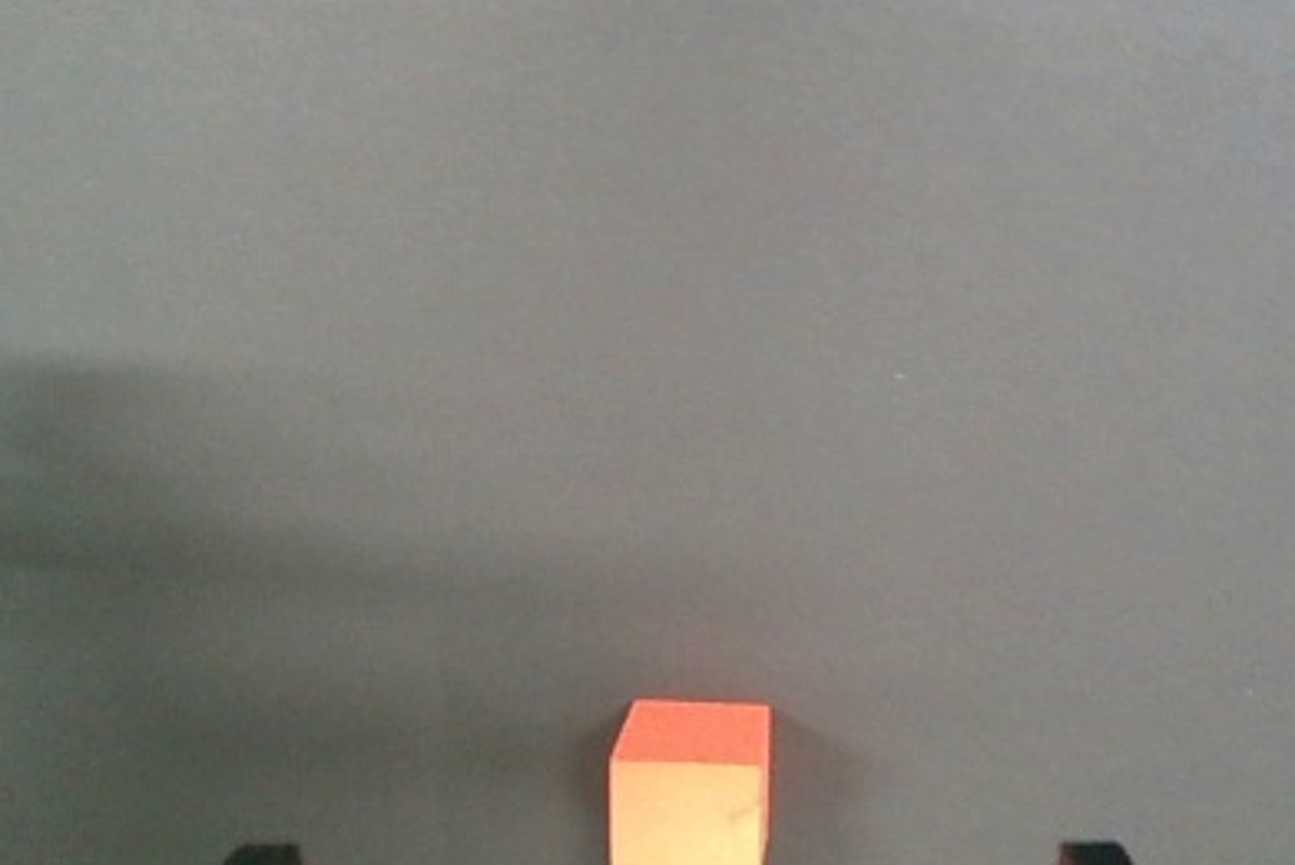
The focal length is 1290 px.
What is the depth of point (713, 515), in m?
0.545
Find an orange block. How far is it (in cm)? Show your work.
Pixel: (690, 760)
Edges: (612, 800), (768, 807)
Size in the image = √((768 - 612)² + (807 - 800)²) = 156 px
Physical size ≈ 6.2 cm
Depth = focal length · physical size / size in the image = 1290 · 6.2 / 156 = 51.3 cm
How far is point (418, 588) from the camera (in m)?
0.561
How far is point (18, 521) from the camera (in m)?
0.569
